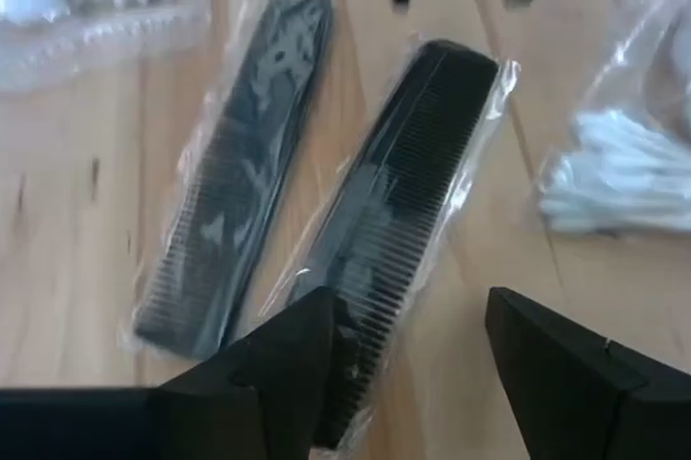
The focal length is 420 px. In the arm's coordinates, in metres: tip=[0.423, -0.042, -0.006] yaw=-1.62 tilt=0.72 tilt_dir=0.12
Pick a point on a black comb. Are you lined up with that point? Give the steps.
Black comb: pixel (373, 238)
Spot straight below the gripper: (419, 308)
Error right in the picture ≈ -0.012 m
Error up in the picture ≈ 0.020 m
Picture right, in the arm's axes = (cos(yaw), sin(yaw)) = (cos(-1.62), sin(-1.62)) = (-0.049, -0.999)
Picture up, in the arm's axes = (-sin(yaw), cos(yaw)) = (0.999, -0.049)
Move = error right × picture right + error up × picture up = -0.012 × (-0.049, -0.999) + 0.020 × (0.999, -0.049) = (0.021, 0.011) m
Target = tip + move = (0.423, -0.042) + (0.021, 0.011) = (0.444, -0.031) m
Length of the move = √(0.021² + 0.011²) = 0.024 m
Lined up (within 0.02 m)? 0.024 ≥ 0.02, so no
